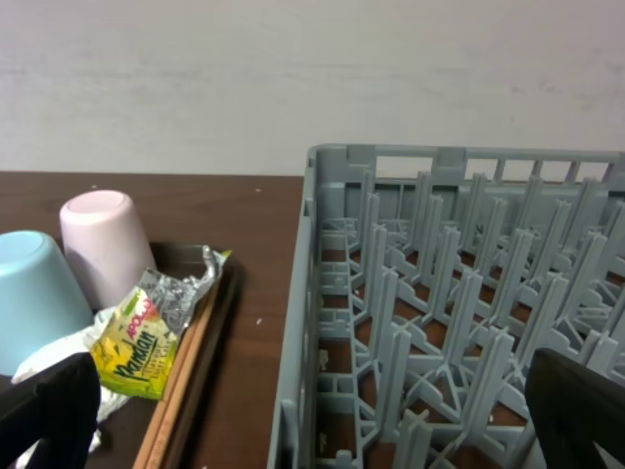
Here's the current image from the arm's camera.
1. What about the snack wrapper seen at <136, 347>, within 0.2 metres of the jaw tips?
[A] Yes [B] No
B
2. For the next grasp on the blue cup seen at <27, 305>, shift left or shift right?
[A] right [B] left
B
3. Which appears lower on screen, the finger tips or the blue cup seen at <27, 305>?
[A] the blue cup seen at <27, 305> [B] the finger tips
B
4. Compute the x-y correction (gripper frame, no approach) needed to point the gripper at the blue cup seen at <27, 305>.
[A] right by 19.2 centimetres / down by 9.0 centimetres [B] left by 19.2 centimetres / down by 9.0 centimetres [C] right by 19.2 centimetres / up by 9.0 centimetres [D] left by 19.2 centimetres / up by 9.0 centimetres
B
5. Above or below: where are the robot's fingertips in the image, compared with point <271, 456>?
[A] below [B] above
B
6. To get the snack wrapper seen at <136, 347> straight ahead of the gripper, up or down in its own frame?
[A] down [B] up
A
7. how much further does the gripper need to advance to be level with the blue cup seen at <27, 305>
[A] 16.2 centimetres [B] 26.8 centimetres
A
